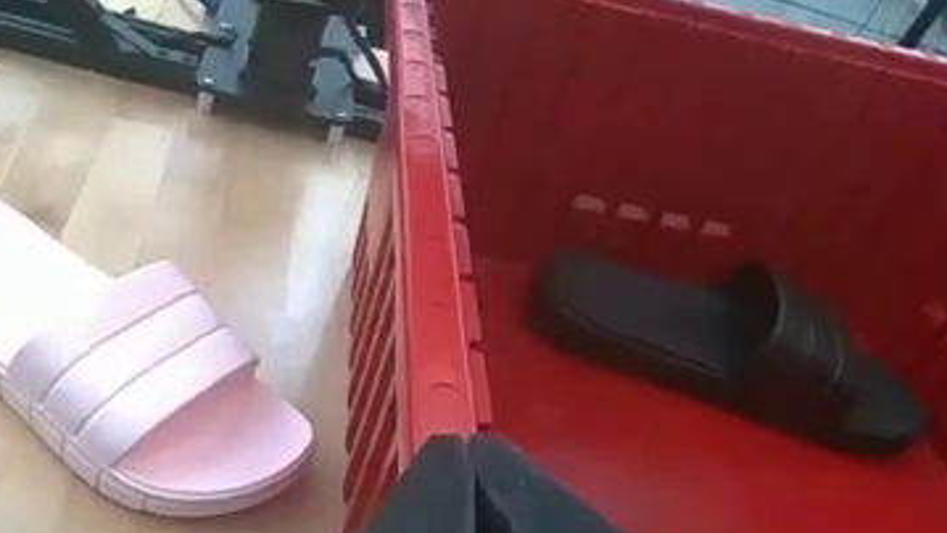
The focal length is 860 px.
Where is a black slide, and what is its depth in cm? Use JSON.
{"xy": [739, 344], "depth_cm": 54.9}
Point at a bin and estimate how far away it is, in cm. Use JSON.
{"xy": [681, 135], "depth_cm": 56.1}
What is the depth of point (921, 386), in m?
0.599
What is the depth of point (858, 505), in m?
0.528
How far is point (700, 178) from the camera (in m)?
0.582
